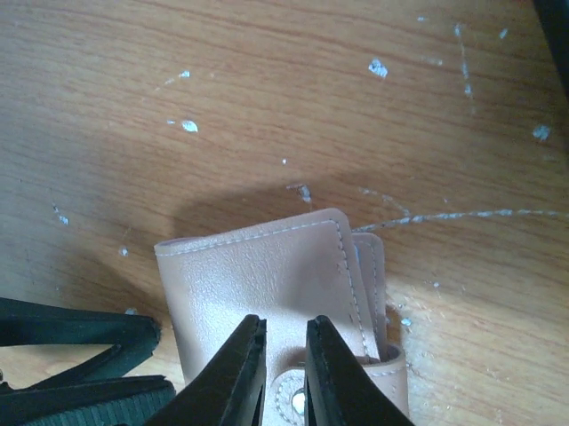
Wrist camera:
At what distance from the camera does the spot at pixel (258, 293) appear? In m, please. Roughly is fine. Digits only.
0.11
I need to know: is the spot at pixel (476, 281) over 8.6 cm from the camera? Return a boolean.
True
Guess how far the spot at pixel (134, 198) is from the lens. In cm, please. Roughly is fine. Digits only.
14
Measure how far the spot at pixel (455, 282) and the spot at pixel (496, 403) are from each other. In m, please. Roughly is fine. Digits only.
0.05
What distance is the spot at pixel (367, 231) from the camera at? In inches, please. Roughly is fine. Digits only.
5
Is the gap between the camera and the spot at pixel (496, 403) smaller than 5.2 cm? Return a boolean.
False
